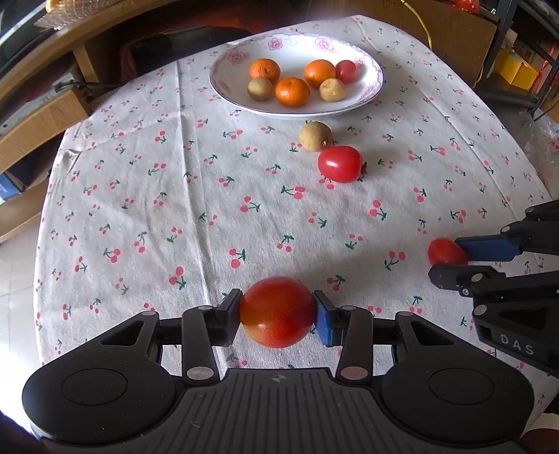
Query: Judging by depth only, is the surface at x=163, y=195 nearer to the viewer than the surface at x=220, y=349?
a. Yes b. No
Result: b. No
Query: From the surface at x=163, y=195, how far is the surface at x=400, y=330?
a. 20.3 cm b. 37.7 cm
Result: a. 20.3 cm
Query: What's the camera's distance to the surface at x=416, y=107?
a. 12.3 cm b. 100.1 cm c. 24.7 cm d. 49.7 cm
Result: c. 24.7 cm
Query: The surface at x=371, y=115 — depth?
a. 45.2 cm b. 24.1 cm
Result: b. 24.1 cm
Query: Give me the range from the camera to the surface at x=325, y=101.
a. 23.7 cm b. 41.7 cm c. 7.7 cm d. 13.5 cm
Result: a. 23.7 cm
